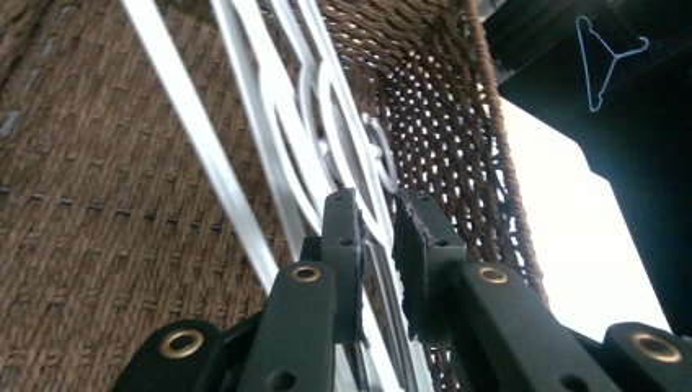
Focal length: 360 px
The estimated depth of the spot at <627, 306> from the camera is 0.5 m.
The estimated depth of the spot at <59, 74> from the camera is 0.2 m.
The estimated depth of the spot at <589, 90> from the camera is 1.4 m.
The estimated depth of the spot at <593, 255> from the camera is 0.5 m.
The estimated depth of the spot at <643, 134> from the camera is 1.3 m.
The estimated depth of the spot at <568, 116> from the camera is 1.5 m.
